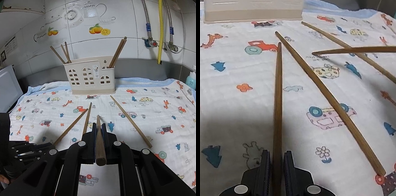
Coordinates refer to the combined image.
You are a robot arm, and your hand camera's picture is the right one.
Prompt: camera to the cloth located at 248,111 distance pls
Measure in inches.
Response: 5.8 in

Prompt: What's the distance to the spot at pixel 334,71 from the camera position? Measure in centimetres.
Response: 22.1 cm

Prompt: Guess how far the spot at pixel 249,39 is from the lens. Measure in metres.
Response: 0.232 m

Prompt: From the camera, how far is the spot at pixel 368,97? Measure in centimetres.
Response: 20.5 cm

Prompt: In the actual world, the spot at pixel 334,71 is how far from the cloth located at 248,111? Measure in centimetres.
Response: 12.6 cm

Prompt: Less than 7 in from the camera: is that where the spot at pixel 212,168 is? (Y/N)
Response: Y

